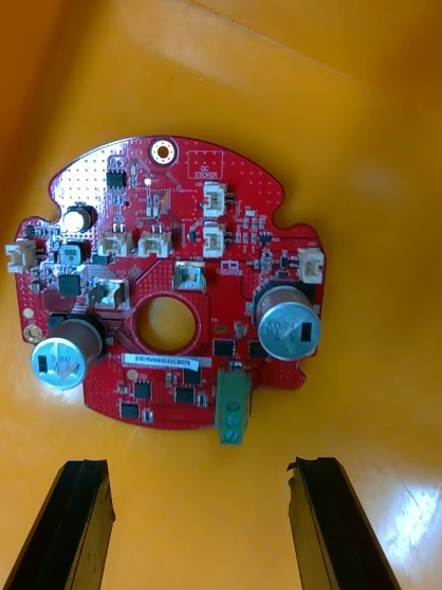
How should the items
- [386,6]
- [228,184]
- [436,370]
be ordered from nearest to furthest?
[386,6]
[228,184]
[436,370]

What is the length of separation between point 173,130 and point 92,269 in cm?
4.7

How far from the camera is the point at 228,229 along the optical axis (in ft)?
0.377

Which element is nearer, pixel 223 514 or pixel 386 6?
pixel 386 6

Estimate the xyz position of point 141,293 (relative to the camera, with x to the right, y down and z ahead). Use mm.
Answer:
(-24, 0, 122)

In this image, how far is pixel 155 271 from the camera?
4.69 inches

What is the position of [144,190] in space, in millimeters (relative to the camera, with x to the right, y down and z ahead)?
(-21, -29, 112)

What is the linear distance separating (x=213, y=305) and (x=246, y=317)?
0.011 metres

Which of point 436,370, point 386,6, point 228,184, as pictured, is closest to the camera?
point 386,6

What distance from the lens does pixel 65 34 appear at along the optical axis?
4.60 inches

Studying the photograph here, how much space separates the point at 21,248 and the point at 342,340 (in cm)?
9.8

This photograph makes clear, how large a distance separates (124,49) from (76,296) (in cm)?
7.4

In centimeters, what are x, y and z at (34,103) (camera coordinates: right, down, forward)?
(-5.7, -5.8, 12.1)

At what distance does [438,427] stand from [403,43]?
0.111 m

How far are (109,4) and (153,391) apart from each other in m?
0.117

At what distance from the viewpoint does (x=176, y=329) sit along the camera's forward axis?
13.1 cm

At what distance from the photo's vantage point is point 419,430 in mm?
135

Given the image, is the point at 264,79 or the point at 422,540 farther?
the point at 422,540

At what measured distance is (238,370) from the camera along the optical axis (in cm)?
12.9

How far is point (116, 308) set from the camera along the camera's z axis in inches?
4.86

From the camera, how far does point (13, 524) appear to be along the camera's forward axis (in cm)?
14.7

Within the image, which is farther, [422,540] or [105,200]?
[422,540]

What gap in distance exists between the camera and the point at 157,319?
13.0 centimetres
